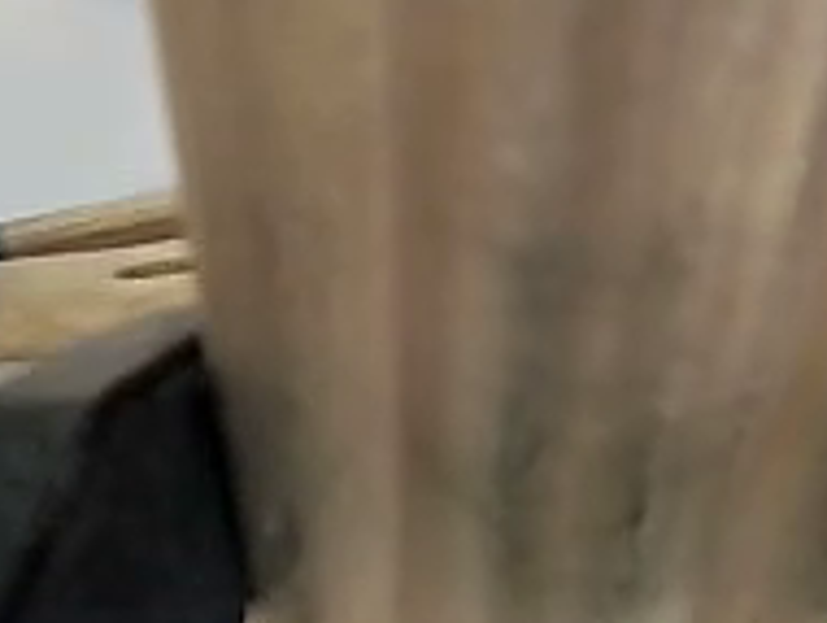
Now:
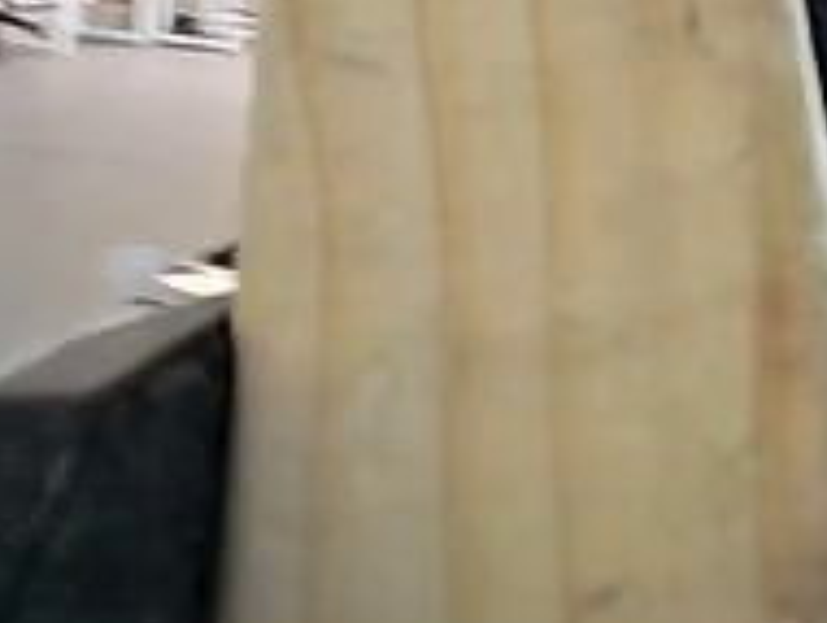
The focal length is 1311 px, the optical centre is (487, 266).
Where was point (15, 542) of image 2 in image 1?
on the gripper
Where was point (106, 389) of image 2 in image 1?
on the gripper
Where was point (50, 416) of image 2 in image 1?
on the gripper
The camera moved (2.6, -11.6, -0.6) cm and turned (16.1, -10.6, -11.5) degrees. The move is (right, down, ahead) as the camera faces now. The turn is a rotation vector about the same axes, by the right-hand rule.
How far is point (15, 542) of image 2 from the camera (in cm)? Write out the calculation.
In image 1: it moves with the camera, so can't triangulate
Depth ≈ 6.1 cm
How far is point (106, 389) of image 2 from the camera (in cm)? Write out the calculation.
In image 1: it moves with the camera, so can't triangulate
Depth ≈ 6.9 cm
